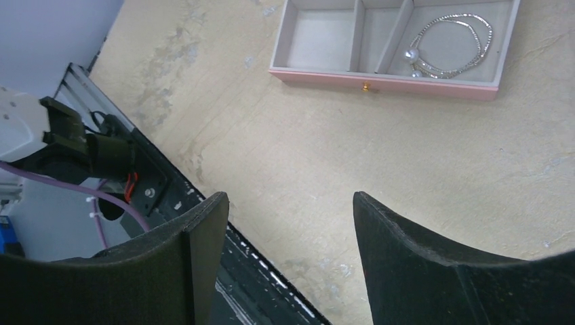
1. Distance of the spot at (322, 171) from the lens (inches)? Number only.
12.5
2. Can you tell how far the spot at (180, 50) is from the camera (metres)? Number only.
0.448
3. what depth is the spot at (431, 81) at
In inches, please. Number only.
9.9
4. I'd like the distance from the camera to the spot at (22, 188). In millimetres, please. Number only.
610
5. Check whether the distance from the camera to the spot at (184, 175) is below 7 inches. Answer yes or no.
No.
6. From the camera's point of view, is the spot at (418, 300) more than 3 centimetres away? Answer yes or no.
Yes.
